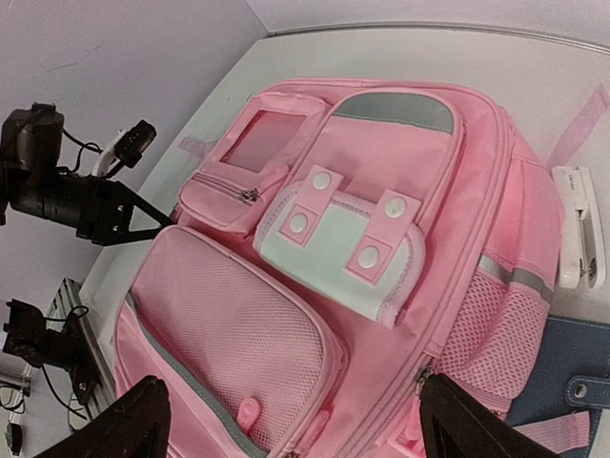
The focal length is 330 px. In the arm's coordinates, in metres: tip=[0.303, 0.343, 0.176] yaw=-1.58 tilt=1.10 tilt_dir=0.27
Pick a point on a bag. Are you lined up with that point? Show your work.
Bag: pixel (381, 316)
Spot straight below the gripper: (372, 398)
Gap right in the picture ≈ 0.009 m
Gap up in the picture ≈ 0.044 m
Picture right, in the arm's axes = (cos(yaw), sin(yaw)) = (cos(-1.58), sin(-1.58)) = (-0.009, -1.000)
Picture up, in the arm's axes = (-sin(yaw), cos(yaw)) = (1.000, -0.009)
Move = gap right × picture right + gap up × picture up = 0.009 × (-0.009, -1.000) + 0.044 × (1.000, -0.009) = (0.044, -0.009) m
New position = tip + move = (0.303, 0.343) + (0.044, -0.009) = (0.347, 0.334) m
Length of the move = √(0.044² + (-0.009)²) = 0.045 m
Lined up (within 0.02 m)? 0.045 ≥ 0.02, so no
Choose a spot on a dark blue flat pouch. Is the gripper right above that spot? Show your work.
Dark blue flat pouch: pixel (562, 377)
Spot straight below the gripper: (372, 398)
Gap right in the picture ≈ 0.121 m
Gap up in the picture ≈ -0.009 m, after correcting for the viewing angle (in raw pixels, the point is above the landing spot)
Picture right, in the arm's axes = (cos(yaw), sin(yaw)) = (cos(-1.58), sin(-1.58)) = (-0.009, -1.000)
Picture up, in the arm's axes = (-sin(yaw), cos(yaw)) = (1.000, -0.009)
Move = gap right × picture right + gap up × picture up = 0.121 × (-0.009, -1.000) + (-0.009) × (1.000, -0.009) = (-0.010, -0.121) m
New position = tip + move = (0.303, 0.343) + (-0.010, -0.121) = (0.293, 0.222) m
Length of the move = √((-0.010)² + (-0.121)²) = 0.121 m
Lined up (within 0.02 m)? 0.121 ≥ 0.02, so no
